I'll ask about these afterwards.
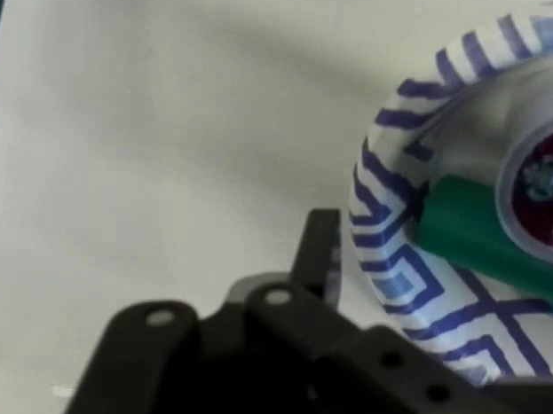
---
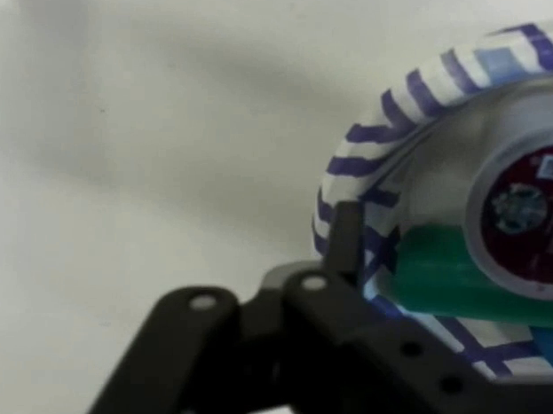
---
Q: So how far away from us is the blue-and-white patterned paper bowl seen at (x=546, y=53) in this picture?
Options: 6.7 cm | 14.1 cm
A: 14.1 cm
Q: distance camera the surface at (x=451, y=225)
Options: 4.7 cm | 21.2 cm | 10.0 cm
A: 21.2 cm
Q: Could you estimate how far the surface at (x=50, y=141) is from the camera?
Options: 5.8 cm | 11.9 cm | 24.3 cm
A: 24.3 cm
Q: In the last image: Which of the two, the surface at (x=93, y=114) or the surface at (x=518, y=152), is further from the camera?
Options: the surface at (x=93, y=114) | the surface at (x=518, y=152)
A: the surface at (x=93, y=114)
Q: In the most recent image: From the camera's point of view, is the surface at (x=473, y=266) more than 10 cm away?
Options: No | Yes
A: Yes
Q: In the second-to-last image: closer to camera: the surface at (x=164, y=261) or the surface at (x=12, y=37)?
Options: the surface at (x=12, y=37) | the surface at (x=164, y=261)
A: the surface at (x=12, y=37)
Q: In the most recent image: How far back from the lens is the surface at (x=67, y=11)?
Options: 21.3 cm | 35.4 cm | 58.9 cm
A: 21.3 cm
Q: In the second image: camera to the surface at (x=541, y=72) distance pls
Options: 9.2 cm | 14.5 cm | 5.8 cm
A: 14.5 cm
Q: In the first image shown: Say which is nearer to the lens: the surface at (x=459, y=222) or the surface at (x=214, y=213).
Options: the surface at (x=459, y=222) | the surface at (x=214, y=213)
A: the surface at (x=459, y=222)
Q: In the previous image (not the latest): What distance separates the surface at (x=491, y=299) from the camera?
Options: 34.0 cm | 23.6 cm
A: 23.6 cm
